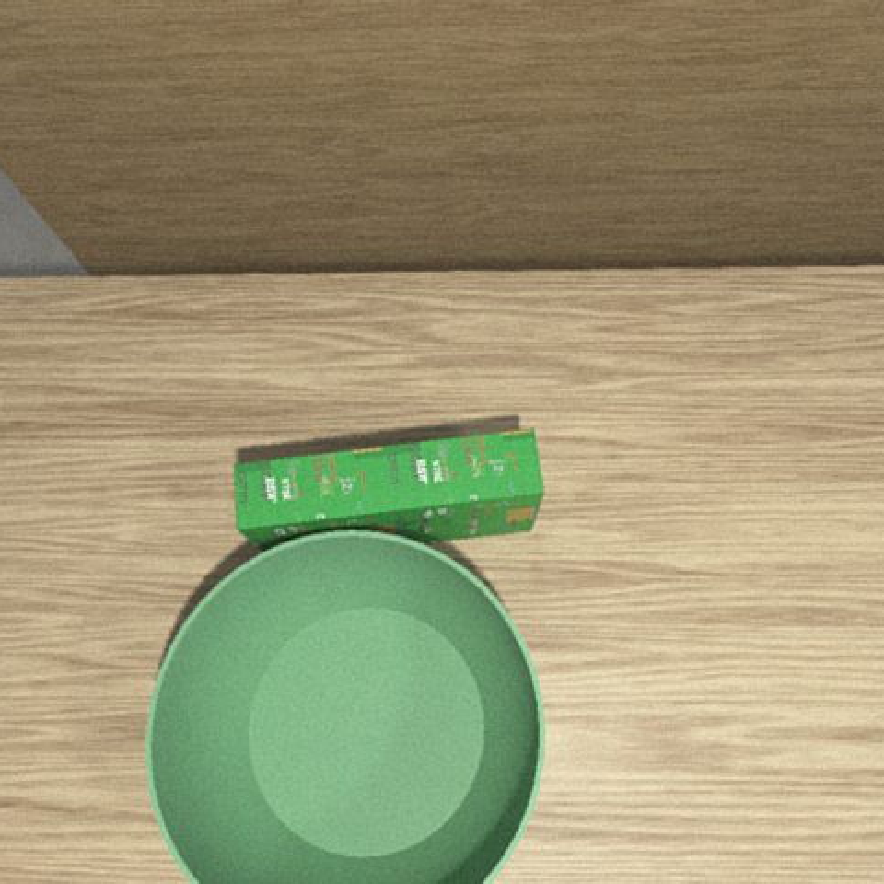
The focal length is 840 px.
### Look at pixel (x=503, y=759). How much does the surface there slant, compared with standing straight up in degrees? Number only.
26

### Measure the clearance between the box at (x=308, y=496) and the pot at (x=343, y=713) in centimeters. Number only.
0.7

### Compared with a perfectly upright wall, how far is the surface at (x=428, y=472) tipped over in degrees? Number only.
90

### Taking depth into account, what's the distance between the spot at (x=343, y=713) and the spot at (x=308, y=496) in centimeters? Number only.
14.8

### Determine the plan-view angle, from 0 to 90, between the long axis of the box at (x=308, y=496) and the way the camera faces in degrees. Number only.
88

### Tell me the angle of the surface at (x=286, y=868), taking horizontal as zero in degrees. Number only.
64

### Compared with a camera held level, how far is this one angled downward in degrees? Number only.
71

